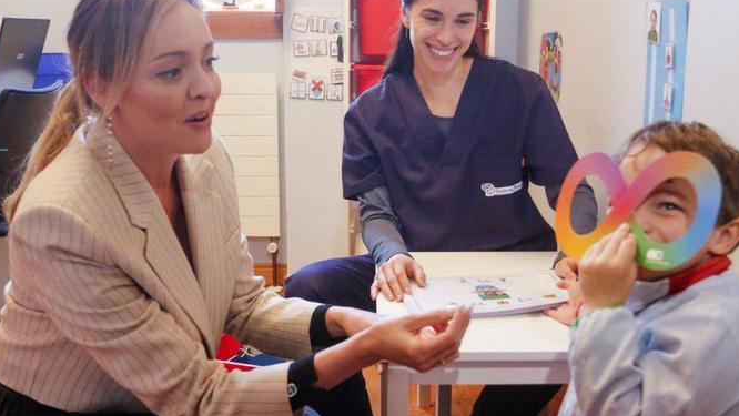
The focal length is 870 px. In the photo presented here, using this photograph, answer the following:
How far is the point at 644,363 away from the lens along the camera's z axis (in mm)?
929

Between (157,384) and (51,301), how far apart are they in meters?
0.18

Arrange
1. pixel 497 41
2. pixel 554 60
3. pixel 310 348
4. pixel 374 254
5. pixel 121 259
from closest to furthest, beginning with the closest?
pixel 121 259, pixel 310 348, pixel 374 254, pixel 554 60, pixel 497 41

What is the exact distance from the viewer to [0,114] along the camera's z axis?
2.61m

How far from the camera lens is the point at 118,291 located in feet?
3.87

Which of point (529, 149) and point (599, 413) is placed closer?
point (599, 413)

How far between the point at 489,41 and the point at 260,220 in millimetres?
1220

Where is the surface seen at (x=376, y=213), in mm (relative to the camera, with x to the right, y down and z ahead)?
(16, 12, 1886)

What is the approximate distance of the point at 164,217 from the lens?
1.27 m

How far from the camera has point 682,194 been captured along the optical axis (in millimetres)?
948

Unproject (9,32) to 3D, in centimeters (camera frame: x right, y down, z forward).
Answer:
(-117, -57, 288)

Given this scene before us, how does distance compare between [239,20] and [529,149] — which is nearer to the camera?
[529,149]

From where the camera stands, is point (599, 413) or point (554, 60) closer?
point (599, 413)

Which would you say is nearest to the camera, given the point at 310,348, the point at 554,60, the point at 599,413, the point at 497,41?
the point at 599,413

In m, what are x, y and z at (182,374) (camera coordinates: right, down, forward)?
(-0.25, 0.22, 1.18)

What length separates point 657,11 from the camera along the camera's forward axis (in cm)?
173

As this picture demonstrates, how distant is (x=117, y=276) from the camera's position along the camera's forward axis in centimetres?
119

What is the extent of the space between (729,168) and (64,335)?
0.88 metres

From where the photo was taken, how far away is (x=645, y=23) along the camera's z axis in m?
1.82

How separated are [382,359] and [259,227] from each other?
7.85 feet

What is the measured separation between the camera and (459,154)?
1.89m

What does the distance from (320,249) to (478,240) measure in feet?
5.42

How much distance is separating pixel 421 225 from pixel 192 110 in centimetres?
76
